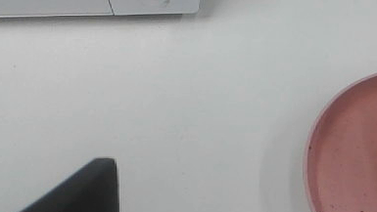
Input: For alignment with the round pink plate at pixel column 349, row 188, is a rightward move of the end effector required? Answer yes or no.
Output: yes
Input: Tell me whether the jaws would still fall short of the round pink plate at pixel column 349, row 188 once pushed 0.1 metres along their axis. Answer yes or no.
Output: yes
